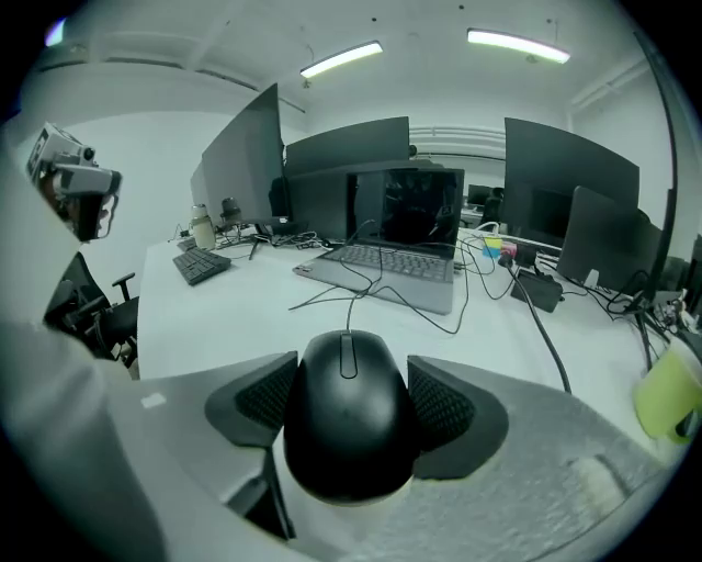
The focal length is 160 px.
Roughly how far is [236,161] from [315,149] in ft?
1.190

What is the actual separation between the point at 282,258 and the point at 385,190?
33.4 centimetres

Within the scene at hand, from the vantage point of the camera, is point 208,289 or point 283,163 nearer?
point 208,289

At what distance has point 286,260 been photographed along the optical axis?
425 mm

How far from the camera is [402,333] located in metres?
0.184

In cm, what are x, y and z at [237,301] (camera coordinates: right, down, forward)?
(-19.8, 4.4, 25.6)

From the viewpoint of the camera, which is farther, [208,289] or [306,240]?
[306,240]

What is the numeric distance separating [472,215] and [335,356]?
2.642m

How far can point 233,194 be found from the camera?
482mm

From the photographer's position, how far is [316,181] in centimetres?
50.9

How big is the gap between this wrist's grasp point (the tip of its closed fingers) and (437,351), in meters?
0.113

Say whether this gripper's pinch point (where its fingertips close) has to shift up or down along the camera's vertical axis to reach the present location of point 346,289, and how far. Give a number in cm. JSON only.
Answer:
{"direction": "up", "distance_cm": 3.1}

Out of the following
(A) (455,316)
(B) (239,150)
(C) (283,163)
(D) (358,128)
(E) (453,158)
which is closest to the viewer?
(A) (455,316)

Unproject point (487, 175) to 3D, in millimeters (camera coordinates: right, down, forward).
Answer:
(2326, -1716, 2068)

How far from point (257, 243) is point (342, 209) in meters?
0.352

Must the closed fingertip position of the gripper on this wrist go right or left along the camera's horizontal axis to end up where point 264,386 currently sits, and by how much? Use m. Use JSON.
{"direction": "left", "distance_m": 0.028}

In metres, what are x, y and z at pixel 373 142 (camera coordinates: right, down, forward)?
(0.087, -0.502, 0.518)

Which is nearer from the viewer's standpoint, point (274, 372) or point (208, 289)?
point (274, 372)

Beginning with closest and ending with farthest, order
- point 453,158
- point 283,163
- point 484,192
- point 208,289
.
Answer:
point 208,289 < point 283,163 < point 484,192 < point 453,158

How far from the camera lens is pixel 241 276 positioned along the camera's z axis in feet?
1.158

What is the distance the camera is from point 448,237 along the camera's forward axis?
352mm

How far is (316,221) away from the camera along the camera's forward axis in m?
0.572

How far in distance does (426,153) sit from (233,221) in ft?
10.290

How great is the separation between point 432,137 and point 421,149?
0.955 ft

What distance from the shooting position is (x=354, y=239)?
496 mm

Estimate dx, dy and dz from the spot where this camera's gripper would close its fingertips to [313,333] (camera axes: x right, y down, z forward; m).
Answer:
(-0.038, 0.016, 0.085)

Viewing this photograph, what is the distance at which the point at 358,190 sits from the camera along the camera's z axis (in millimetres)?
436
